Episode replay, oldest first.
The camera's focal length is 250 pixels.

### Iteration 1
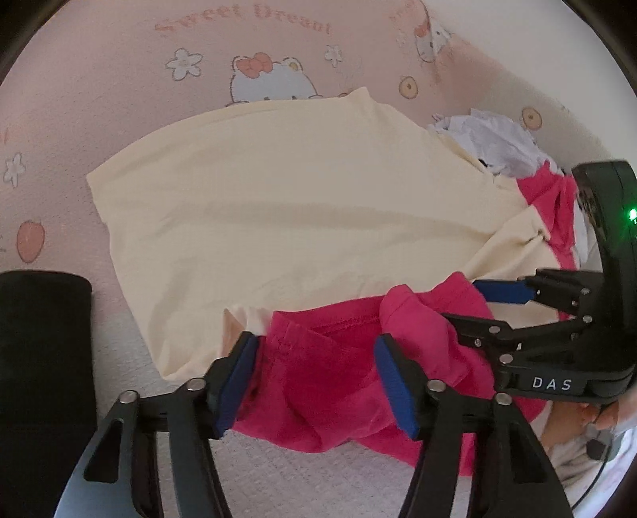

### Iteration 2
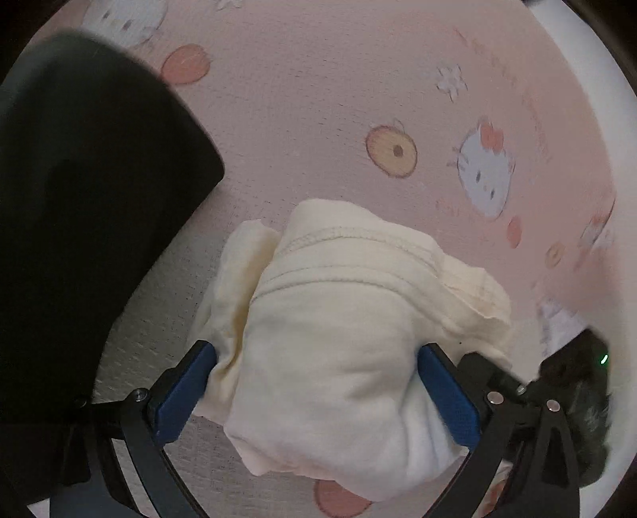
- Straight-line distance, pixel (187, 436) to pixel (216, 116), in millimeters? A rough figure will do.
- Roughly 289 mm.
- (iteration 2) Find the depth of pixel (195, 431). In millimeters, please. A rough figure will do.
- Roughly 154 mm.
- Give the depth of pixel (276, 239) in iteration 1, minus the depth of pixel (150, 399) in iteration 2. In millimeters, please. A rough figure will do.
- 158 mm.
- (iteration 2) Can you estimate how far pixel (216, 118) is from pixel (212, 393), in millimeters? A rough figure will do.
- Roughly 224 mm.
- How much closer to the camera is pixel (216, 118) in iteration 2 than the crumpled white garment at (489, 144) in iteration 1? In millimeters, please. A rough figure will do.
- 187 mm.
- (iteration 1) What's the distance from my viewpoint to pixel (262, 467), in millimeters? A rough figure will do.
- Roughly 117 mm.
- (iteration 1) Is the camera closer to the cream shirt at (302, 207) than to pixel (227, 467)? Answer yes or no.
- No.
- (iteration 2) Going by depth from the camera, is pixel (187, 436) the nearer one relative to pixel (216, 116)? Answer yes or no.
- Yes.
